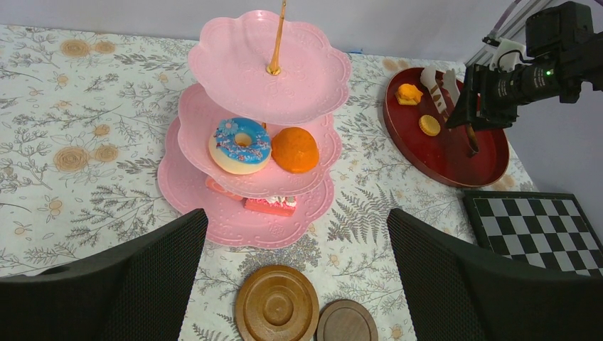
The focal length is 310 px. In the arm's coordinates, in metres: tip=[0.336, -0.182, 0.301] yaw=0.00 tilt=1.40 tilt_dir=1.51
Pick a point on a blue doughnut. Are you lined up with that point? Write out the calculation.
Blue doughnut: at (252, 154)
Where the gripper would land, going straight down: (231, 295)
Error right in the image ≈ -0.008 m (as if seen from straight overhead; perspective puts the point's pixel right of the landing spot)
Error up in the image ≈ 0.123 m
Image right, in the arm's axes = (cos(yaw), sin(yaw)) = (cos(0.00), sin(0.00)) = (1.000, 0.000)
Image up, in the arm's axes = (-sin(yaw), cos(yaw)) = (0.000, 1.000)
Move = error right × image right + error up × image up = -0.008 × (1.000, 0.000) + 0.123 × (0.000, 1.000) = (-0.008, 0.123) m
New position = tip + move = (0.336, -0.182) + (-0.008, 0.123) = (0.328, -0.059) m
Distance to move = √((-0.008)² + 0.123²) = 0.123 m
Lined up (within 0.02 m)? 0.123 ≥ 0.02, so no
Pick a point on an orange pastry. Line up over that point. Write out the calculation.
Orange pastry: at (294, 143)
Where the gripper would land, going straight down: (231, 295)
Error right in the image ≈ 0.041 m
Error up in the image ≈ 0.154 m
Image right, in the arm's axes = (cos(yaw), sin(yaw)) = (cos(0.00), sin(0.00)) = (1.000, 0.000)
Image up, in the arm's axes = (-sin(yaw), cos(yaw)) = (0.000, 1.000)
Move = error right × image right + error up × image up = 0.041 × (1.000, 0.000) + 0.154 × (0.000, 1.000) = (0.041, 0.154) m
New position = tip + move = (0.336, -0.182) + (0.041, 0.154) = (0.377, -0.028) m
Distance to move = √(0.041² + 0.154²) = 0.159 m
Already lined up (within 0.02 m)? 0.159 ≥ 0.02, so no
